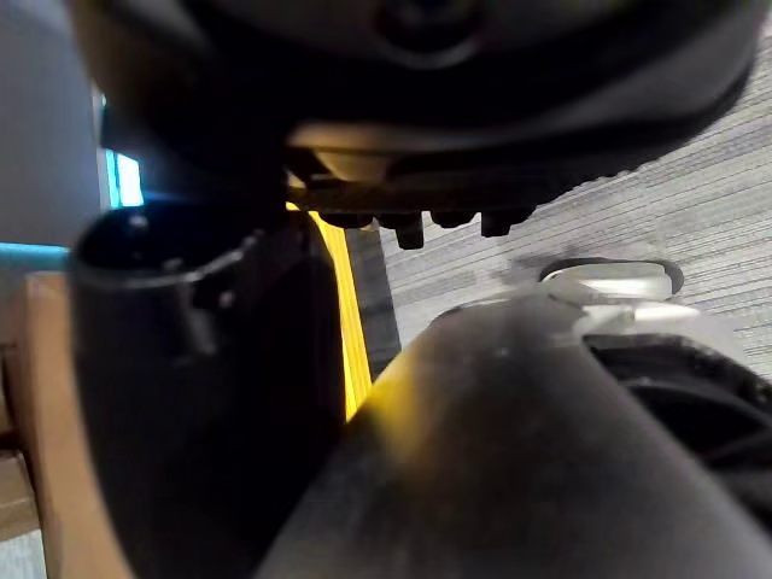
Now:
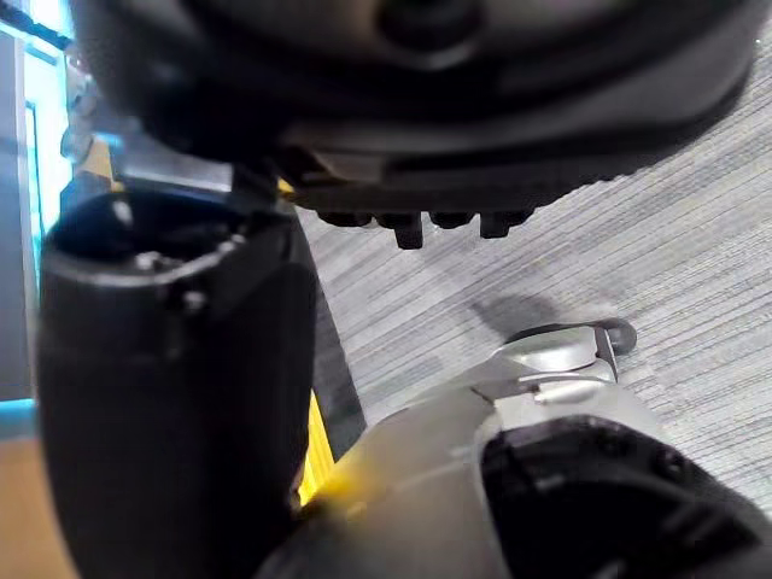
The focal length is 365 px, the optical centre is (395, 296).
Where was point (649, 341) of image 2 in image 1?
[695, 294]
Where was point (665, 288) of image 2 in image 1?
[730, 241]
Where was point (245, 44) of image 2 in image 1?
on the gripper
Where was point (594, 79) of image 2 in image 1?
on the gripper
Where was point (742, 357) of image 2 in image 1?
out of view
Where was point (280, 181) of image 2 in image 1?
on the gripper
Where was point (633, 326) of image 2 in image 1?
[684, 275]
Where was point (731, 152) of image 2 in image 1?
out of view
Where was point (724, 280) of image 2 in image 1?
out of view
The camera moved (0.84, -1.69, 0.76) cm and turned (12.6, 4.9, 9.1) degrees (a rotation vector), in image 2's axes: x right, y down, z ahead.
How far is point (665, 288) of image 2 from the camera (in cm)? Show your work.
Same point in image 1: (730, 241)
Lens distortion: small
With the camera's turn undone = (730, 241) rotated by (-12.6, -4.9, -9.1) degrees = (665, 277)
Parallax in y = 277 - 288 = -11 px
Pixels from centre = 277 - 296 = -19 px
Depth = (focal length * move down - pixels from centre * move ahead) / parallax = (365 * (-1.69) - (-19) * 0.76) / (-11) = (-616.85 - (-14.44)) / (-11) = -602.41 / (-11) = 54.8 cm
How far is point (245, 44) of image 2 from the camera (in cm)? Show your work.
Same point in image 1: it moves with the camera, so can't triangulate
Estimated depth: about 4.1 cm
